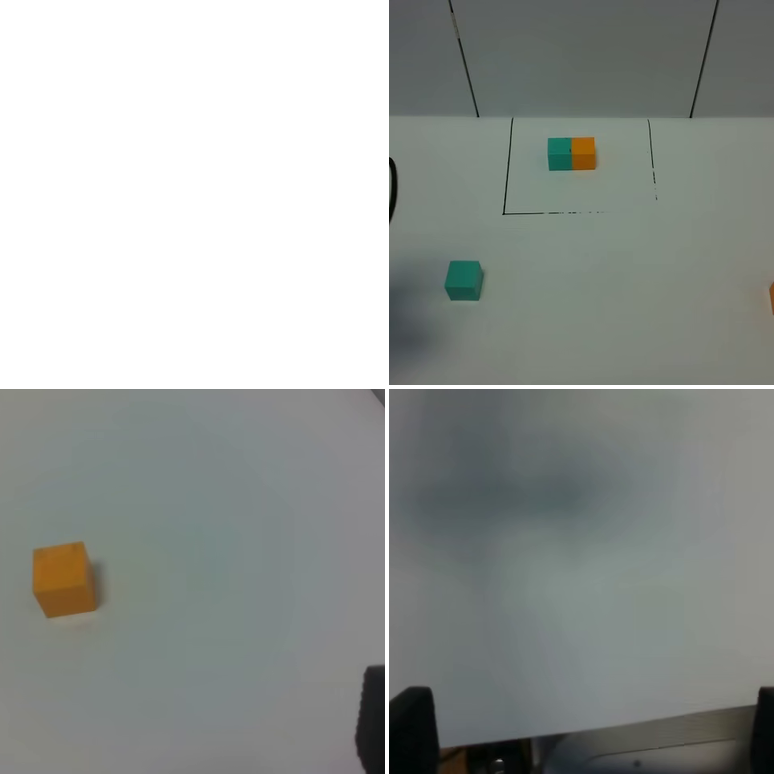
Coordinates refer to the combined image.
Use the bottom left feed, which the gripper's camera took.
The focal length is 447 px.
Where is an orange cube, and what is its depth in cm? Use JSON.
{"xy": [64, 579], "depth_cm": 23.4}
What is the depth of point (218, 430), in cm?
33.1
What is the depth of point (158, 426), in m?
0.342
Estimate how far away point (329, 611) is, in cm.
23.3
